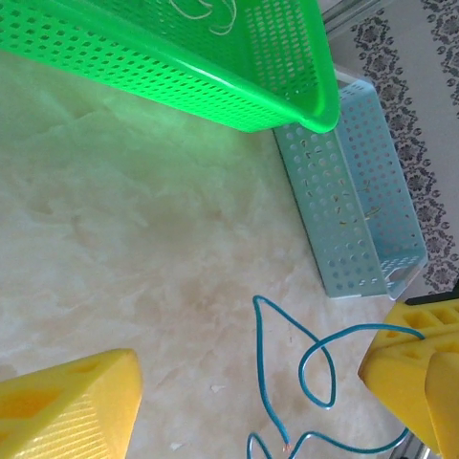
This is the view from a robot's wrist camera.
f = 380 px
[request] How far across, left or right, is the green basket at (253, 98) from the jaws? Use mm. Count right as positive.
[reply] -22
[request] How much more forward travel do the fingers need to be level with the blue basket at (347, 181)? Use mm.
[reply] 338
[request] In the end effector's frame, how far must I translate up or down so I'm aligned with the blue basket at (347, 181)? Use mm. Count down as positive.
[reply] 62
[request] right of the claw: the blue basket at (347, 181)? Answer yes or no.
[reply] yes
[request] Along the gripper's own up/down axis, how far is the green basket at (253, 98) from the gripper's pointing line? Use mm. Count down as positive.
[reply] -39
